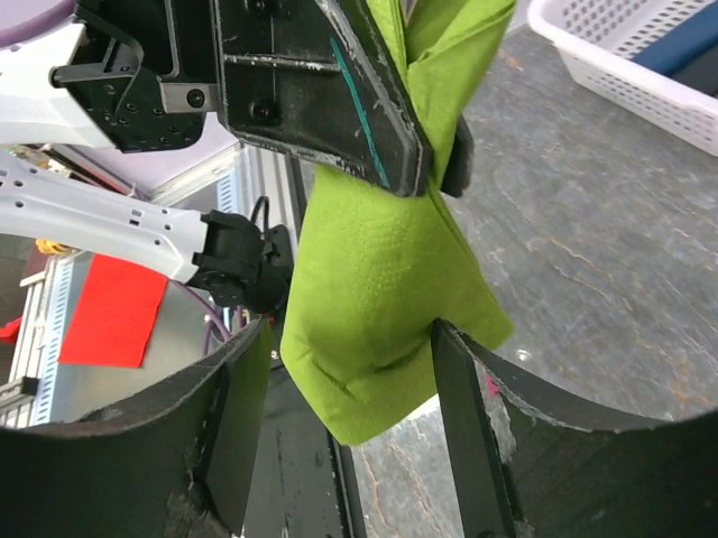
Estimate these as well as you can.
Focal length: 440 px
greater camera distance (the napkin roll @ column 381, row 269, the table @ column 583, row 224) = The table.
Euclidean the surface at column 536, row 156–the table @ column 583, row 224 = 102 millimeters.
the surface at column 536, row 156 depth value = 495 millimeters.
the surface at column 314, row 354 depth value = 157 millimeters.
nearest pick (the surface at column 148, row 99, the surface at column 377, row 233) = The surface at column 377, row 233.
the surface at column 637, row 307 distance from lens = 391 millimeters.
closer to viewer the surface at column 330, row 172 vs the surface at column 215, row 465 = The surface at column 215, row 465.
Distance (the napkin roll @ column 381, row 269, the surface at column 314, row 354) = 49 millimeters.
